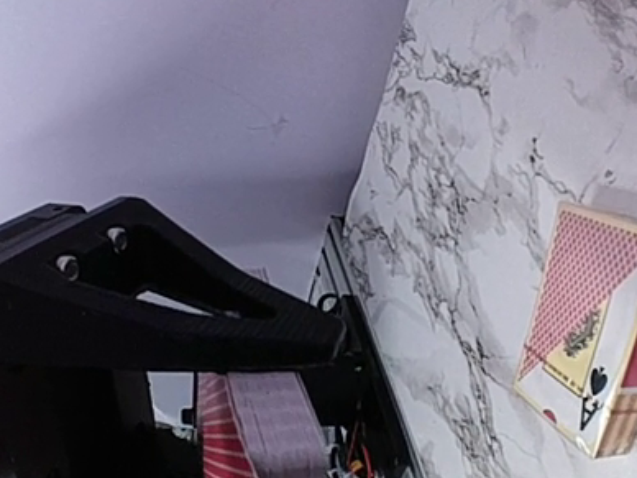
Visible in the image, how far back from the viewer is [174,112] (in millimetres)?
537

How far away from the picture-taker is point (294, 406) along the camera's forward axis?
0.105m

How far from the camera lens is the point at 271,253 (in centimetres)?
66.0

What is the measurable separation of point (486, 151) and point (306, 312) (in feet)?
0.788

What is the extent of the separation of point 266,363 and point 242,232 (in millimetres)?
526

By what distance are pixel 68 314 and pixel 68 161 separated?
490 millimetres

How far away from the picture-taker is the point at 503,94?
1.038 ft

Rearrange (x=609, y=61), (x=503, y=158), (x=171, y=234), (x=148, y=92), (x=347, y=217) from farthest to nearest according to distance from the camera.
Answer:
(x=347, y=217) → (x=148, y=92) → (x=503, y=158) → (x=609, y=61) → (x=171, y=234)

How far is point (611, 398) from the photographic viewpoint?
18.6 cm

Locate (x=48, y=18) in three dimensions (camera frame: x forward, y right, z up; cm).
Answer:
(45.4, -24.8, 20.3)

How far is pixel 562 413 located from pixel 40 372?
0.194 meters

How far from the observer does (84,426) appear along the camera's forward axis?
0.149m

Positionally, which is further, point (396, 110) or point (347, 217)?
point (347, 217)

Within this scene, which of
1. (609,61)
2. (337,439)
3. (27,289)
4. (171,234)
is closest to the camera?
(27,289)

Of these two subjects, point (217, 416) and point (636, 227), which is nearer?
point (217, 416)

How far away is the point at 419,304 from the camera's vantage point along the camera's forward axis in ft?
1.319

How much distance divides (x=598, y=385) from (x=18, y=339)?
0.194 meters

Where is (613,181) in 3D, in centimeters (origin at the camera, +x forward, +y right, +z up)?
(22.4, 12.9, 2.5)

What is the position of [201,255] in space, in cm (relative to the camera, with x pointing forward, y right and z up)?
(14.3, -3.0, -0.4)

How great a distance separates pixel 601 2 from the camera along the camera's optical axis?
0.762 ft

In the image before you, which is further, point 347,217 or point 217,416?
point 347,217

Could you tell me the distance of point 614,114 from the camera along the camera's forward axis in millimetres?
225

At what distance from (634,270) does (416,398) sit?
23.5 cm
